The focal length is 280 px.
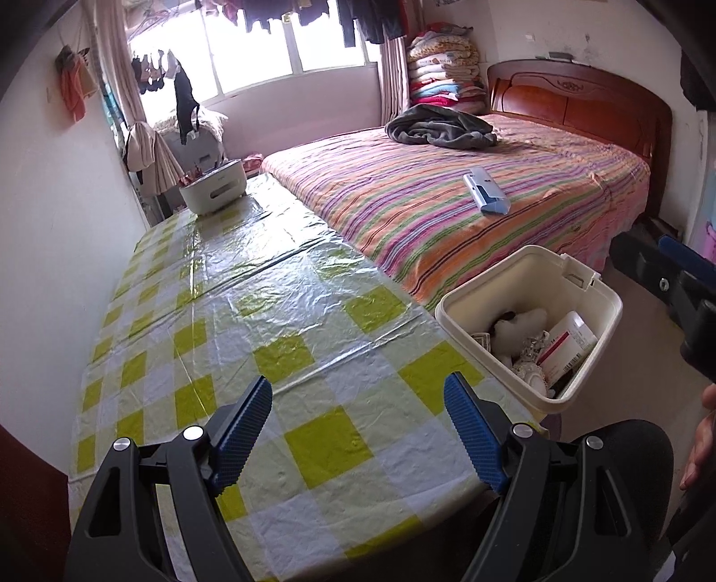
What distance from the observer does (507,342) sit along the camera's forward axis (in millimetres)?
349

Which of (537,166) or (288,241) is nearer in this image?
(288,241)

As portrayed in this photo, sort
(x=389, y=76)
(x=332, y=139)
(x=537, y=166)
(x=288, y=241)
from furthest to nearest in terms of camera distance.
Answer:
(x=389, y=76) → (x=332, y=139) → (x=537, y=166) → (x=288, y=241)

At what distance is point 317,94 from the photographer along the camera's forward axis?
2.145 meters

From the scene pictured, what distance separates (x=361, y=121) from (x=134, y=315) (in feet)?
9.547

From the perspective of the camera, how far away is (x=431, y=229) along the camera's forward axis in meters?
0.398

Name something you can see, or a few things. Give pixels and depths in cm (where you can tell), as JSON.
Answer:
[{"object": "cream waste bin", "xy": [595, 331]}, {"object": "checked tablecloth", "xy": [269, 323], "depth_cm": 31.8}, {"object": "white container", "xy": [215, 188], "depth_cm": 67.8}]

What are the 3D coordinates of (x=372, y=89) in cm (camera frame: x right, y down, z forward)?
(15.9, -230.2, 229.2)

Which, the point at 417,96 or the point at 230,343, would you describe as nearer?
the point at 230,343

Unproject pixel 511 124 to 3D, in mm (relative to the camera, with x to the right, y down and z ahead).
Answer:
(1028, -1206, 1342)

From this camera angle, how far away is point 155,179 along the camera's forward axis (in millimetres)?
1260

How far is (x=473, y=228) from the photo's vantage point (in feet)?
1.287

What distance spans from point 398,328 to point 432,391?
0.078 m

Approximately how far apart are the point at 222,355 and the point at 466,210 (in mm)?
433

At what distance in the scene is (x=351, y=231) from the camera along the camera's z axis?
0.506 meters

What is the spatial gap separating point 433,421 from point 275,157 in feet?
4.793

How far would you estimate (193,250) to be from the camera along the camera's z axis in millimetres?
547

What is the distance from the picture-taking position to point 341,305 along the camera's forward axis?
1.046ft
